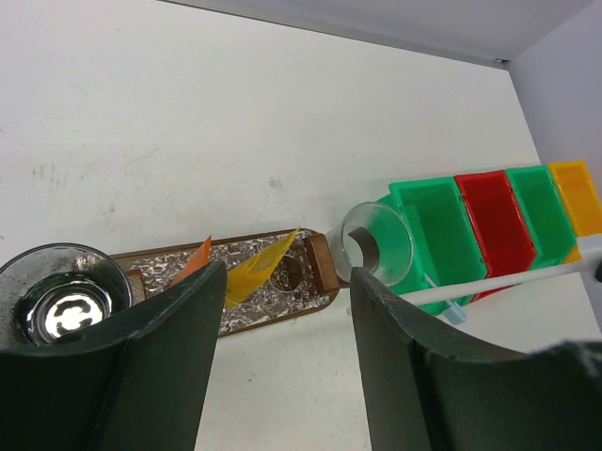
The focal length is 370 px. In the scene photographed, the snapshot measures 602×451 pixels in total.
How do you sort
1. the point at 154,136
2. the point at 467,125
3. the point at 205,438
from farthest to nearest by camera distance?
the point at 467,125, the point at 154,136, the point at 205,438

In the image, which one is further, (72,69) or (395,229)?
(72,69)

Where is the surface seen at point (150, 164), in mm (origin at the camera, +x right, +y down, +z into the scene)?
(-168, -73, 416)

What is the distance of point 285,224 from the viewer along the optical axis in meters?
0.47

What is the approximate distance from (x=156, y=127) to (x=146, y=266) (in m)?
0.20

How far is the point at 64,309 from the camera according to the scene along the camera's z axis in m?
0.28

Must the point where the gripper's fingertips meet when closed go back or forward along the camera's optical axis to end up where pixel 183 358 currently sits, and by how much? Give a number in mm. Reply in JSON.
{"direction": "back", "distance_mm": 48}

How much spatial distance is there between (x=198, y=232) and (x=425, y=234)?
338 millimetres

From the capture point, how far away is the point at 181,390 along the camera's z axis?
0.326 feet

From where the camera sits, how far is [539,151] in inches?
31.49

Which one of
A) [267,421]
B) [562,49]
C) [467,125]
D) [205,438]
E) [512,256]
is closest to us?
[205,438]

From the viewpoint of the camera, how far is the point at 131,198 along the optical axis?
0.40 m

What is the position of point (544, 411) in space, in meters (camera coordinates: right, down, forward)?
(0.024, 0.018, 0.035)

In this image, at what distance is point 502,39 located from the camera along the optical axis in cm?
76.3

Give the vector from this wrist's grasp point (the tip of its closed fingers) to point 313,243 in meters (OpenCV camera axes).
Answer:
(0.019, -0.003, 0.209)

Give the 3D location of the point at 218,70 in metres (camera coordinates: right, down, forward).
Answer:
(-0.107, -0.211, 0.489)

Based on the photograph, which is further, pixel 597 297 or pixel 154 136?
pixel 597 297

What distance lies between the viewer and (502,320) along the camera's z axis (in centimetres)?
59.3

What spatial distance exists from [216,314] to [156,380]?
0.05 metres

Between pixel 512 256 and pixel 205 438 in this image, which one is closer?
pixel 205 438

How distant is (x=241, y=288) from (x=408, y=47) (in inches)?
24.26

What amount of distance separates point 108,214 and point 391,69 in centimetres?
51.7

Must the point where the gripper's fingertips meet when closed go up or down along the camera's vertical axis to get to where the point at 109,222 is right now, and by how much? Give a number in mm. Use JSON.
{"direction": "up", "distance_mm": 25}

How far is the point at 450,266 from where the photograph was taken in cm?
53.1

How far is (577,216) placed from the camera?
2.268 ft

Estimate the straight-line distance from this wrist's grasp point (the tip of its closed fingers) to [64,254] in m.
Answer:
0.18

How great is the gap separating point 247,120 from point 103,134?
0.17 m
